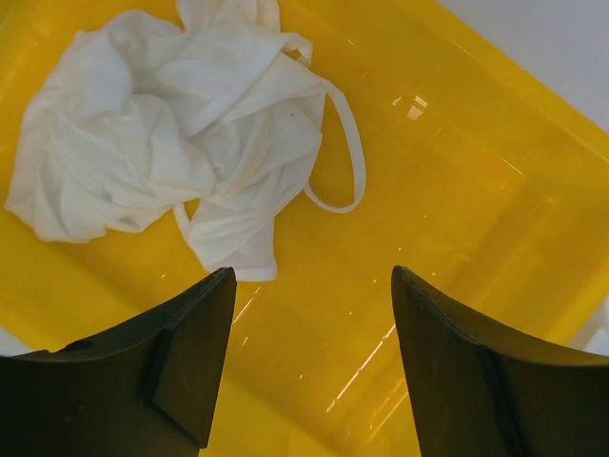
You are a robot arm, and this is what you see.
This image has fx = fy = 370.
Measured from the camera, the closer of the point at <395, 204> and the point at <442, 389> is the point at <442, 389>.
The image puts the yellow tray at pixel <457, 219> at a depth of 23.3 cm.
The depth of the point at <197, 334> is 10.3 cm.
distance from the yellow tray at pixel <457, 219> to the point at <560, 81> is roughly 10.7 cm
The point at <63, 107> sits 19.8 cm from the camera.
